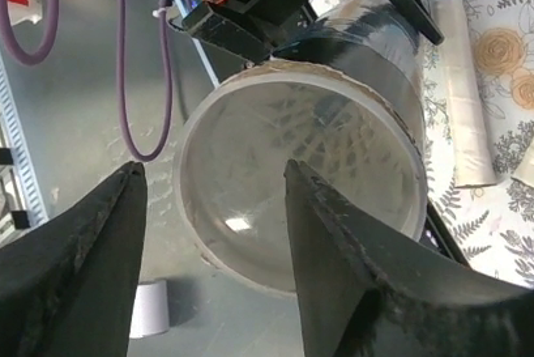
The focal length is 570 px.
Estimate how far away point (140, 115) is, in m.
0.70
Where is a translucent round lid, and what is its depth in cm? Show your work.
Pixel: (303, 115)
Opposite edges: (186, 218), (400, 125)
Apparent size = sqrt((400 - 186)^2 + (218 - 125)^2) = 233 px
Physical size: about 6.3 cm
Depth = focal length * physical size / apparent size = 570 * 6.3 / 233 = 15.4 cm
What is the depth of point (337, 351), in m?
0.09
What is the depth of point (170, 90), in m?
0.68
